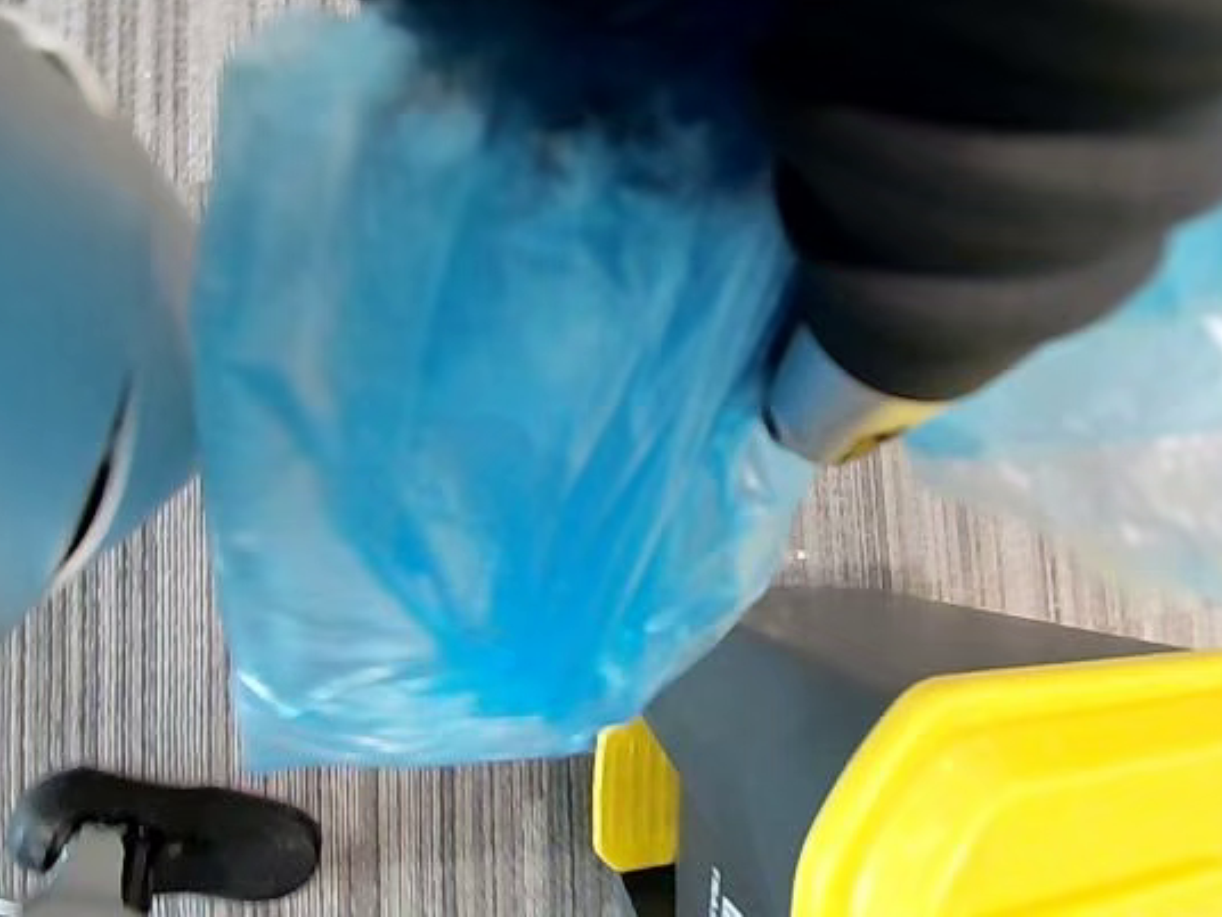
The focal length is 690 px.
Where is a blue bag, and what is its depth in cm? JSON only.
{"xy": [491, 279], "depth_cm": 9.1}
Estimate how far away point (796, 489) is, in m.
0.118
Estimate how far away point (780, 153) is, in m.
0.066
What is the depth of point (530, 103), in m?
0.082
